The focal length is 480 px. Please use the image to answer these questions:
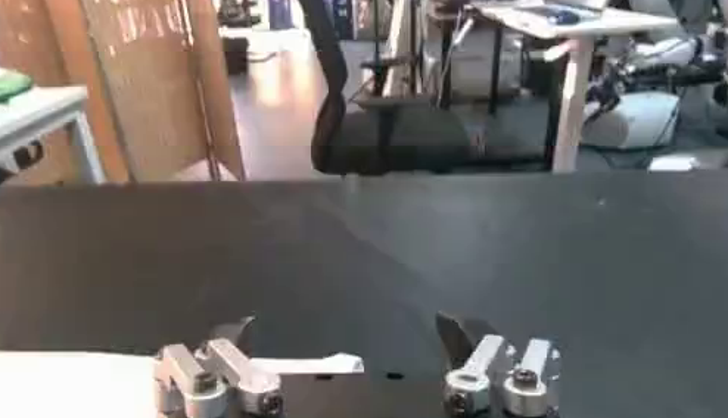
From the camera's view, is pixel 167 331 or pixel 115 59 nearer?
pixel 167 331

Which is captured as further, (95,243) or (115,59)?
(115,59)

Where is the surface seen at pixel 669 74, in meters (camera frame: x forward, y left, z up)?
(1.247, -0.756, 0.335)

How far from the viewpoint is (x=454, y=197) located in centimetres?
52.1

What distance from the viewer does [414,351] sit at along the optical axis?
0.324m

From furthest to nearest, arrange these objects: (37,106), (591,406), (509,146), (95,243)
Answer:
(509,146)
(37,106)
(95,243)
(591,406)

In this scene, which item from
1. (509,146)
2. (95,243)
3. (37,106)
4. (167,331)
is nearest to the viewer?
(167,331)

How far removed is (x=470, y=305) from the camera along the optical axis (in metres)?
0.365

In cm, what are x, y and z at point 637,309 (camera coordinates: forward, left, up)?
(35.6, -19.4, -7.2)

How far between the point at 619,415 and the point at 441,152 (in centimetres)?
136.1

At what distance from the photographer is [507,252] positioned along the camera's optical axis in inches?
16.82

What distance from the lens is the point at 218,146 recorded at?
250.3 cm

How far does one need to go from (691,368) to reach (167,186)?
1.793 feet

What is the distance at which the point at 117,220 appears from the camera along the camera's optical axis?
516 millimetres

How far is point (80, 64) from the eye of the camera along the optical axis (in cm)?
209.6

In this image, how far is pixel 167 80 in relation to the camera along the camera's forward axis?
2319 millimetres

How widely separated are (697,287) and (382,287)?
0.235 m

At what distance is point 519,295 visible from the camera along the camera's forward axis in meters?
0.375

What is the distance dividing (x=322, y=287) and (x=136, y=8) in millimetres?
2226

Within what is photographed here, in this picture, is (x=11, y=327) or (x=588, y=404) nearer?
(x=588, y=404)

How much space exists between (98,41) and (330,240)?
2.035m

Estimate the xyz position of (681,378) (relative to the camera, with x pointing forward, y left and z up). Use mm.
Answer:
(300, -189, -102)

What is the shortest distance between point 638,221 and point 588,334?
18.3 cm
